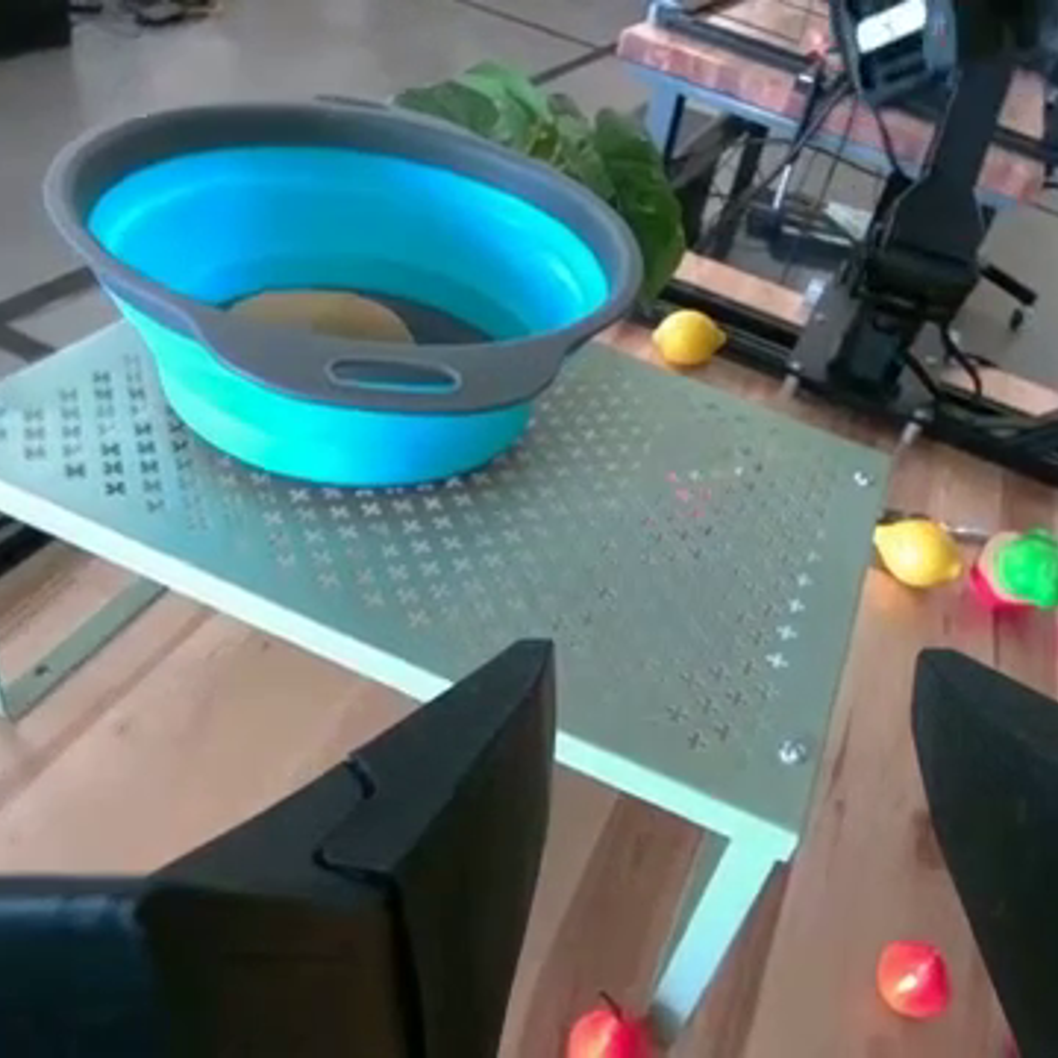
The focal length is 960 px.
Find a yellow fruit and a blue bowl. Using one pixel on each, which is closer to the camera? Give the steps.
Yellow fruit: pixel (689, 336), depth ≈ 75.7 cm
Blue bowl: pixel (218, 204), depth ≈ 37.9 cm
Comparison: 37.9 < 75.7
Closer to the camera: blue bowl
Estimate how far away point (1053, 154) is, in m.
1.64
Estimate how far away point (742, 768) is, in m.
0.29
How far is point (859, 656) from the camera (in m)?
0.57
